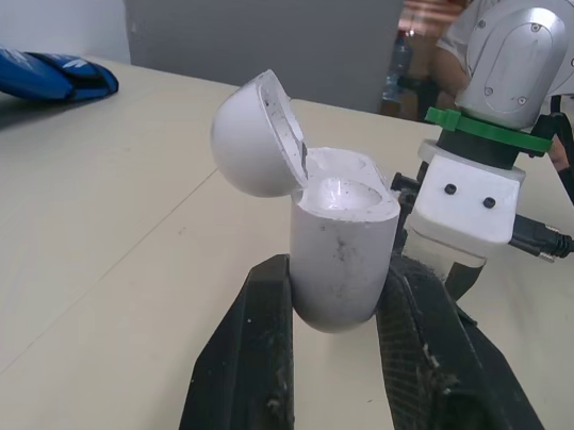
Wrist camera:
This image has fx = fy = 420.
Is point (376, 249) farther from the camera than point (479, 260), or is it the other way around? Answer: Between point (479, 260) and point (376, 249), the one that lies farther from the camera is point (479, 260).
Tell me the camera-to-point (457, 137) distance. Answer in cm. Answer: The distance between the lens and point (457, 137) is 22.0 centimeters.
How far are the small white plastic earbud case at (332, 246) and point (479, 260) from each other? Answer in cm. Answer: The 3D distance between the small white plastic earbud case at (332, 246) and point (479, 260) comes to 13.8 centimeters.
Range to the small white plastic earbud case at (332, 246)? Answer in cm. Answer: The small white plastic earbud case at (332, 246) is at a depth of 7.4 centimeters.
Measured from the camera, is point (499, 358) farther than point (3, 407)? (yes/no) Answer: no
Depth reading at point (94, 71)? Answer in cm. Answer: Point (94, 71) is at a depth of 58.7 centimeters.
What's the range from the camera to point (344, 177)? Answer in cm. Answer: Point (344, 177) sits 8.2 centimeters from the camera.
